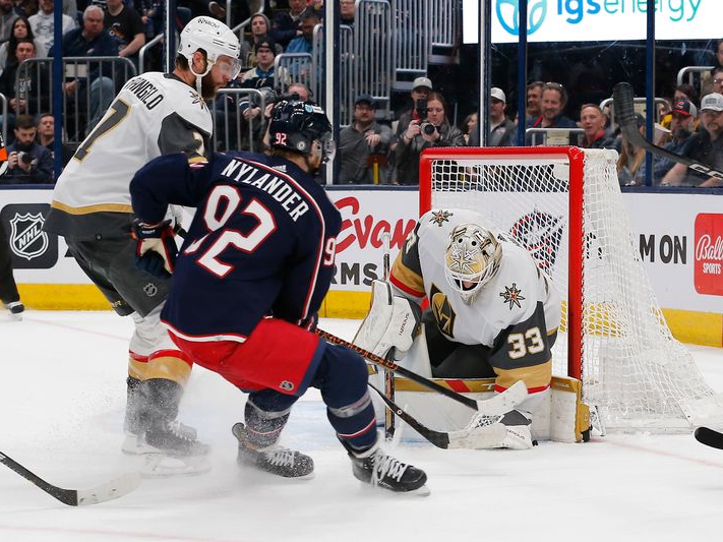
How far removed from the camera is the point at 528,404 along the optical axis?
7122 mm

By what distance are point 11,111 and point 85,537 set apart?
11.9 metres

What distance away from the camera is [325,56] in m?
14.5

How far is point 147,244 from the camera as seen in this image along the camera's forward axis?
599cm

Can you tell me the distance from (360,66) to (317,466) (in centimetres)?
956

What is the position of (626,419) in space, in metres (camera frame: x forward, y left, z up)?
(7.80, -0.84, -0.47)

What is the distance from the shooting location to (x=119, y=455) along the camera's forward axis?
22.2ft

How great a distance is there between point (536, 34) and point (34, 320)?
5457 mm

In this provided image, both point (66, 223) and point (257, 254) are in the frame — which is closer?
point (257, 254)

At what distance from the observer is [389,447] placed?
7019 mm

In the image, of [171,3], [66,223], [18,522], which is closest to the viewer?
[18,522]

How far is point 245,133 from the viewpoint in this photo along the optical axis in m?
15.5

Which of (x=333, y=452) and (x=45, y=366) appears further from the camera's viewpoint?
(x=45, y=366)

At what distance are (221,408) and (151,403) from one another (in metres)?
1.24

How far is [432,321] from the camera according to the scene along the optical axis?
7733mm

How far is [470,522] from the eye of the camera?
546cm

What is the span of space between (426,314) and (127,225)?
1.33 meters

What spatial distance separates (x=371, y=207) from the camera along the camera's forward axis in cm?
1355

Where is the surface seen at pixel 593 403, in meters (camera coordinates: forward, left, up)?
(7.87, -0.74, -0.42)

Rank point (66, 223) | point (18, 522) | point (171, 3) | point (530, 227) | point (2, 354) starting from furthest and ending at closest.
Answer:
1. point (171, 3)
2. point (2, 354)
3. point (530, 227)
4. point (66, 223)
5. point (18, 522)

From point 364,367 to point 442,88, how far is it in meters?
10.7

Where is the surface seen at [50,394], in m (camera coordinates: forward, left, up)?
(8.92, 1.12, -0.44)

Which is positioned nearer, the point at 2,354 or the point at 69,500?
the point at 69,500
